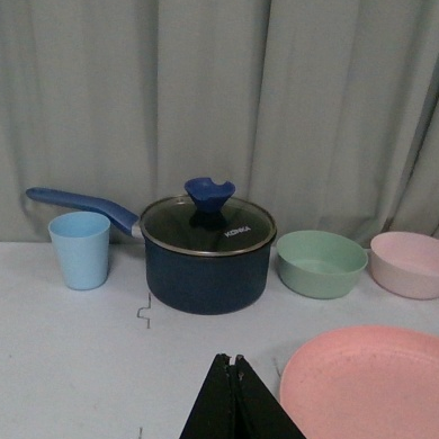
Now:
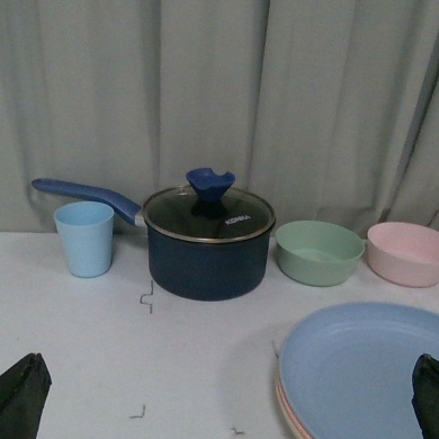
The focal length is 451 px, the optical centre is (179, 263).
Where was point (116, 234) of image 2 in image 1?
[113, 244]
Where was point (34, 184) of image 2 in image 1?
[28, 193]
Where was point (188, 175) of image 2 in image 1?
[186, 184]
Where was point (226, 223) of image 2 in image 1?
[226, 235]
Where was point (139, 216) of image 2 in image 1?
[136, 227]
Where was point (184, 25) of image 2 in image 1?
[182, 31]
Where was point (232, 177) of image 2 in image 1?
[232, 187]
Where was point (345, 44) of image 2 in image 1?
[348, 51]
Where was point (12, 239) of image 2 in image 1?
[6, 249]
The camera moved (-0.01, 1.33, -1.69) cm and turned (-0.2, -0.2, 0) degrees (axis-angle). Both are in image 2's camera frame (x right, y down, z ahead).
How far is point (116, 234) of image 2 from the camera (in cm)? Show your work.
Same point in image 1: (113, 244)
Lens distortion: small
Without the rotation = (113, 244) rotated by (0.2, 0.2, 0) degrees = (115, 242)
Disparity in y = 242 - 234 = 8 px, too small to triangulate
Depth ≈ 72.2 cm
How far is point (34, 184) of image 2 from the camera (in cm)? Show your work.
Same point in image 1: (28, 193)
Lens distortion: small
Without the rotation = (28, 193) rotated by (0.2, 0.2, 0) degrees = (30, 191)
Disparity in y = 191 - 184 = 7 px, too small to triangulate
Depth ≈ 63.0 cm
